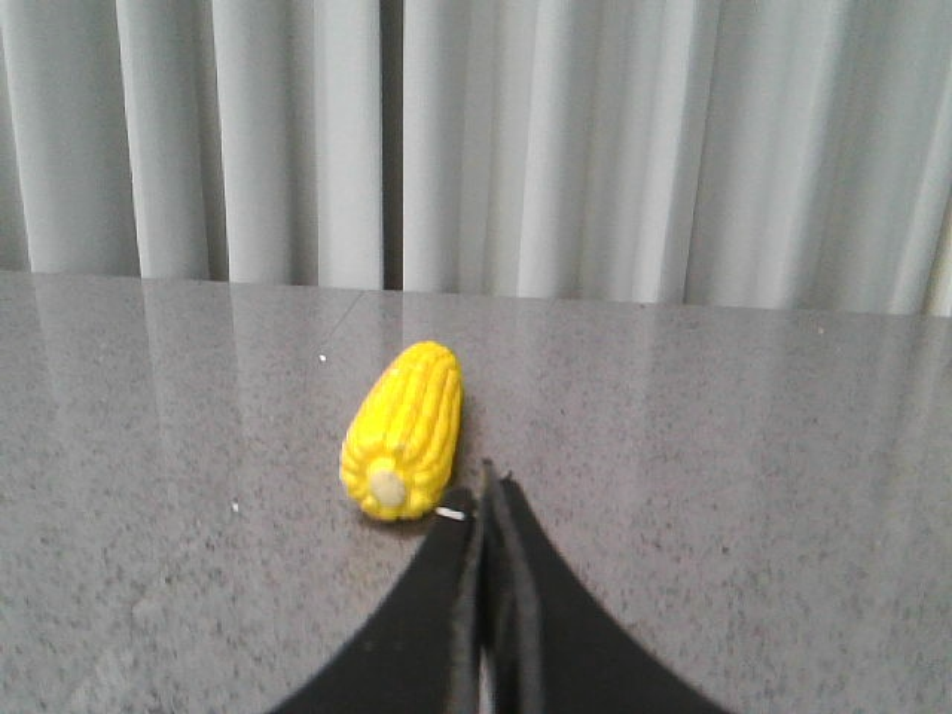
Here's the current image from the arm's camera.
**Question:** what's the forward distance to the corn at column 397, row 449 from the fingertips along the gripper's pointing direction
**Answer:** 177mm or so.

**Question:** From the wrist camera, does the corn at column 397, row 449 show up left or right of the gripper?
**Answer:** left

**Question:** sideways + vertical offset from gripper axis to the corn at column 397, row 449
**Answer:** Shift 36mm to the left and 82mm down.

